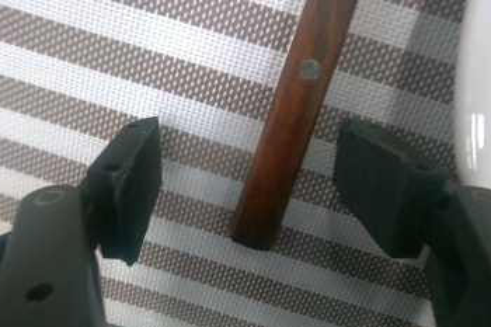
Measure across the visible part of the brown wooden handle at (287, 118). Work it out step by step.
Physical size ≈ 1.4 cm
Opposite edges: (268, 112), (313, 127)
Size in the image = √((313 − 268)² + (127 − 112)²) = 47 px
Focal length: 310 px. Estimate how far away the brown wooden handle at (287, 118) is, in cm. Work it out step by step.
Depth = focal length × physical size / size in the image = 310 × 1.4 / 47 = 9.2 cm
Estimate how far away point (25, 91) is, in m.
0.105
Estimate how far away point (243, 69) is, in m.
0.097
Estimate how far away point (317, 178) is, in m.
0.104
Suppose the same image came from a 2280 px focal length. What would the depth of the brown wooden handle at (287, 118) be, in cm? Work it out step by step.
Depth = focal length × physical size / size in the image = 2280 × 1.4 / 47 = 67.9 cm
